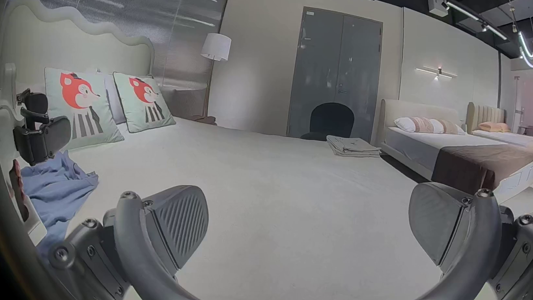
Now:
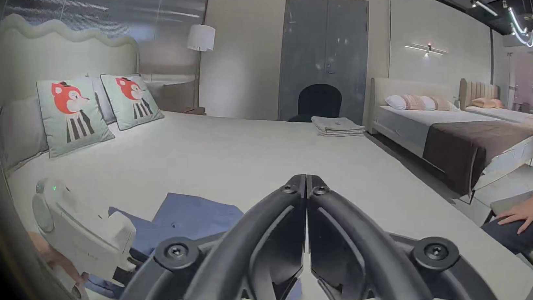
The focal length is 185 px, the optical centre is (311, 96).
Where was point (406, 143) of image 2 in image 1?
[414, 165]
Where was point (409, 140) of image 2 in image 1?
[417, 162]
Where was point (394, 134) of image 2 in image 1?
[403, 156]
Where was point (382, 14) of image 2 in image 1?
[395, 36]
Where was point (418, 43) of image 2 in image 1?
[429, 66]
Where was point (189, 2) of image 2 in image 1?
[206, 9]
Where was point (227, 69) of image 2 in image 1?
[239, 81]
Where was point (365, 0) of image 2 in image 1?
[379, 21]
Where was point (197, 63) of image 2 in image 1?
[209, 71]
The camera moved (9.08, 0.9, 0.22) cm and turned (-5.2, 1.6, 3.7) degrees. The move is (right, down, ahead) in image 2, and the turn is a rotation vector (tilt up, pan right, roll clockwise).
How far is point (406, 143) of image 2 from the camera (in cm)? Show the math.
Match in image 1: (414, 165)
Lens distortion: too large to triangulate
Depth ≈ 195.5 cm
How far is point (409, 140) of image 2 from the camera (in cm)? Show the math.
Match in image 1: (417, 162)
Lens distortion: too large to triangulate
Depth ≈ 191.2 cm
